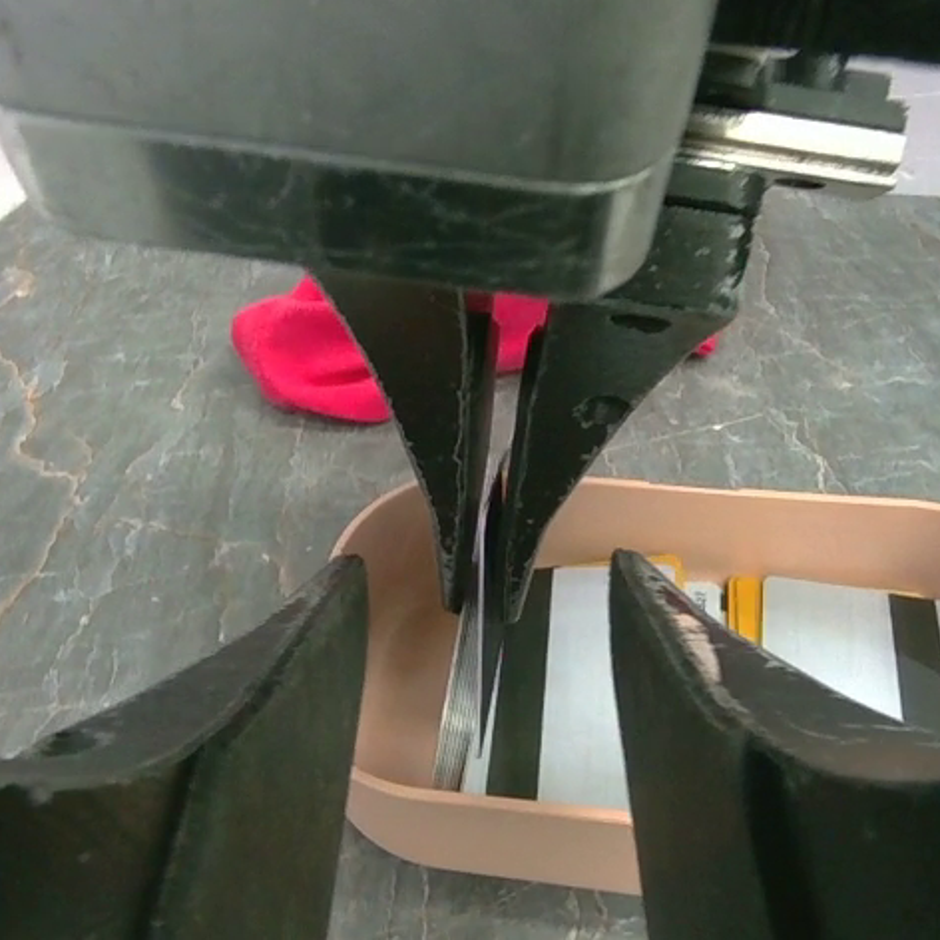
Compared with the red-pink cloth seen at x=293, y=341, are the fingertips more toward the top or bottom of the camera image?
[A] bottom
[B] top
A
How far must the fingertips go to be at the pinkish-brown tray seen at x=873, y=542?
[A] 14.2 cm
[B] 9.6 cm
A
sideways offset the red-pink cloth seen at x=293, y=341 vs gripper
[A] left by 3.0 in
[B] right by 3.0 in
A
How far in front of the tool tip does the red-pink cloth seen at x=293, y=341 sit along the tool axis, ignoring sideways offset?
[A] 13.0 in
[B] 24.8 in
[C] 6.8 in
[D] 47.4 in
C
